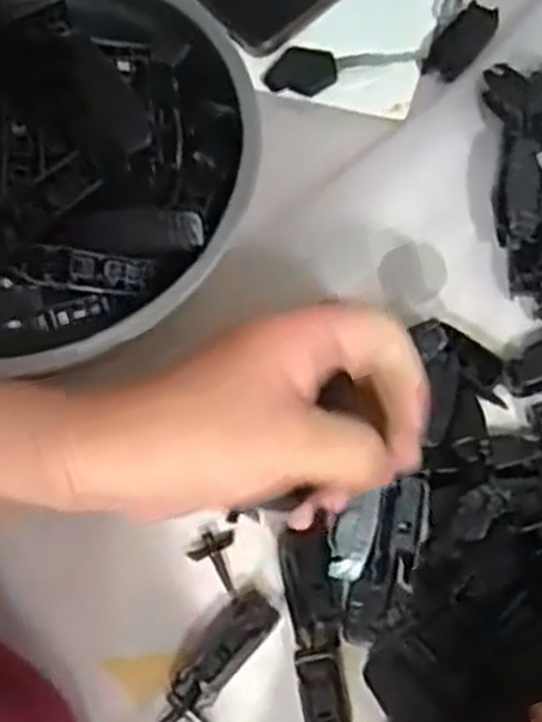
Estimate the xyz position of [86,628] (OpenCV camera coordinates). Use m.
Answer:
(-0.074, 0.108, 0.344)

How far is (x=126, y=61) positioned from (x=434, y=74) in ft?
0.51

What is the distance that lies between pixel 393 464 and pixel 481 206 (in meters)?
0.17

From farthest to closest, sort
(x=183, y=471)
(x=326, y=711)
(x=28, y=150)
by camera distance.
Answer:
(x=28, y=150)
(x=326, y=711)
(x=183, y=471)

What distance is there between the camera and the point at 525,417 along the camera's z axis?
36.8 cm

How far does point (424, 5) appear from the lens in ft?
1.45

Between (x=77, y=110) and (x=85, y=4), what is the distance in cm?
8.0

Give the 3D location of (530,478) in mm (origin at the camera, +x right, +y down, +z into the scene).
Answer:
(108, 49, 346)

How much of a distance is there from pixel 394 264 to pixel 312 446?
0.16 meters

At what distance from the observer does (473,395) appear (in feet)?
1.19

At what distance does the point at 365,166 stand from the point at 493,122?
0.07m

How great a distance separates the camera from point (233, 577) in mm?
358

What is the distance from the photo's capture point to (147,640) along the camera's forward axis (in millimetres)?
346

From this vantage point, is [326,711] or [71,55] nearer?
[326,711]

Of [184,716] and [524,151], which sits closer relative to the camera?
[184,716]

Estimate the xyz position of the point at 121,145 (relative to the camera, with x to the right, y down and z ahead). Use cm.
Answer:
(-5.9, -8.6, 34.6)

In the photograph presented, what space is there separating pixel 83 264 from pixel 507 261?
7.42 inches

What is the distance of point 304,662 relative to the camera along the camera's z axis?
33.0cm

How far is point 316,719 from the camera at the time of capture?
0.33 m

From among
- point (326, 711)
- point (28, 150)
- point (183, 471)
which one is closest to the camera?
point (183, 471)

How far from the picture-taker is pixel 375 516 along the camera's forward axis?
338 millimetres

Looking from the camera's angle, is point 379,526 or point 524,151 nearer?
point 379,526

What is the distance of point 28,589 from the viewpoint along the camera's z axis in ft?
1.13
